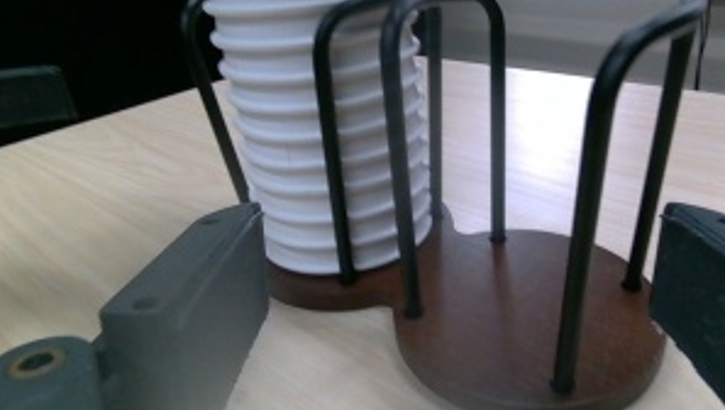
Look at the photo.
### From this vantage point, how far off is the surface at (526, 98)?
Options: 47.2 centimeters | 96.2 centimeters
47.2 centimeters

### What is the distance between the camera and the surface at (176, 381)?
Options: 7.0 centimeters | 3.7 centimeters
7.0 centimeters

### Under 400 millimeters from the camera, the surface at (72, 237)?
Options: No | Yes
Yes

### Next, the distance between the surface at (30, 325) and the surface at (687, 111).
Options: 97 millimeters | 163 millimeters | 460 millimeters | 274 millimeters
460 millimeters

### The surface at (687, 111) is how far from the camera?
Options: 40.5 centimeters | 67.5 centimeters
40.5 centimeters

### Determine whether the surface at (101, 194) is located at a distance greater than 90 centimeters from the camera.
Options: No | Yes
No

